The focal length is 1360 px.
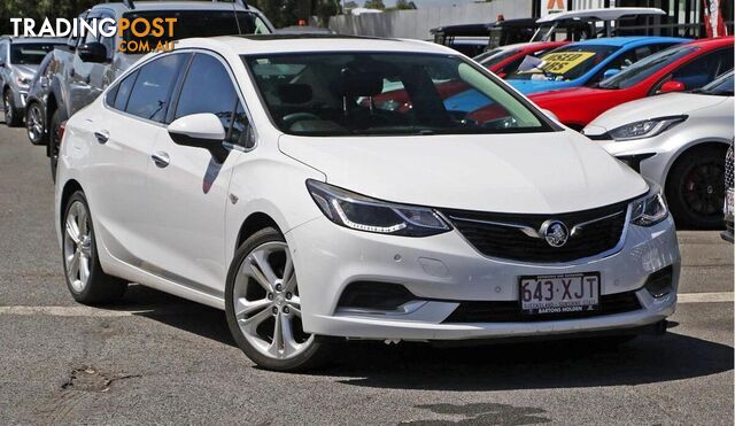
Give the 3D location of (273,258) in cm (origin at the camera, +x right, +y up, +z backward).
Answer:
(-42, -20, -604)

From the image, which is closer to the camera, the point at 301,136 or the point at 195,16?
the point at 301,136

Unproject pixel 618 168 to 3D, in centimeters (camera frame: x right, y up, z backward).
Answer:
(116, 21, -630)

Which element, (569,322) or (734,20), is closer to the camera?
(569,322)

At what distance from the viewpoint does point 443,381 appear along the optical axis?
233 inches

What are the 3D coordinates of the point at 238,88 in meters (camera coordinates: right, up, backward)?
(-0.63, 0.61, -6.66)

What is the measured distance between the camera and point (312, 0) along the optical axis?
2208 inches

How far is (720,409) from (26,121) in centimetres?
1659

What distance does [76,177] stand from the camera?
25.9 feet

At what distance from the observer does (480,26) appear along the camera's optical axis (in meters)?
29.1

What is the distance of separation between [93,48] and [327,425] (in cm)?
934

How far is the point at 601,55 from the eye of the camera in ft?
53.7

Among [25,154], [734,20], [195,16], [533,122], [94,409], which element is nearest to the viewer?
[94,409]

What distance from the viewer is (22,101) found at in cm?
2395

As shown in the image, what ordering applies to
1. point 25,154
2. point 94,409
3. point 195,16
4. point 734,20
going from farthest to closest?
point 734,20 → point 25,154 → point 195,16 → point 94,409

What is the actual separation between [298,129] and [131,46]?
26.6 feet

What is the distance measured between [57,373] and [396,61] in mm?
2381

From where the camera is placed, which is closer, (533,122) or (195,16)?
(533,122)

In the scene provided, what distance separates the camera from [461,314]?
5617 millimetres

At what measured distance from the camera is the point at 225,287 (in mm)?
6289

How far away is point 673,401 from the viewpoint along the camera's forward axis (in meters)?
5.63

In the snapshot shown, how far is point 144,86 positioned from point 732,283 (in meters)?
3.91

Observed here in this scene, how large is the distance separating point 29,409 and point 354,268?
1.43m
